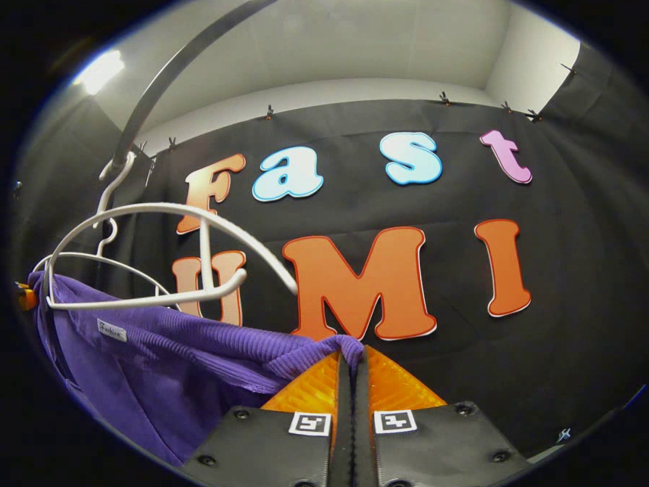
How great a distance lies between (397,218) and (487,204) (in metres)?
0.286

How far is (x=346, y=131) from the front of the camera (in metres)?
0.718

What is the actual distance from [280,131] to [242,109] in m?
0.908

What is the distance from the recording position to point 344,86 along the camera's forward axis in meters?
1.278

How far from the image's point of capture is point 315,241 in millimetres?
595

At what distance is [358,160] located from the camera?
0.661 metres

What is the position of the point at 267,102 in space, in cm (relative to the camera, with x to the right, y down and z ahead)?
(-41.4, -108.2, 130.7)

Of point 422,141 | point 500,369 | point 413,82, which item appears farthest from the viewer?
point 413,82

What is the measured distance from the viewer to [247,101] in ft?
4.471

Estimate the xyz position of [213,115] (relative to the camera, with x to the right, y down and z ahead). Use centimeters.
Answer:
(-85.5, -107.4, 136.7)

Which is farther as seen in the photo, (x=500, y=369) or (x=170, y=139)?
(x=170, y=139)

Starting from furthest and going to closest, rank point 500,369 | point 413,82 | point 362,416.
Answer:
point 413,82, point 500,369, point 362,416

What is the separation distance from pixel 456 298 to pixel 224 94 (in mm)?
2142

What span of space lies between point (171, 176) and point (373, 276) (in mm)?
904

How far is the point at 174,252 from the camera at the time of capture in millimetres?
669

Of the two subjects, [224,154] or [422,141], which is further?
[224,154]

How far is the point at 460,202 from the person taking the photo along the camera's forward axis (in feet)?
1.839

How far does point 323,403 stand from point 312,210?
582 millimetres

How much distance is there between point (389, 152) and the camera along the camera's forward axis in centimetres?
64.7

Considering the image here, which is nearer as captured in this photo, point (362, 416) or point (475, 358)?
point (362, 416)

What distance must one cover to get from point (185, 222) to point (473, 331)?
93.4 centimetres

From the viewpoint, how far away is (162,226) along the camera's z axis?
2.333ft

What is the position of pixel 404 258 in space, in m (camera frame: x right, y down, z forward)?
(0.194, 0.042, 0.543)
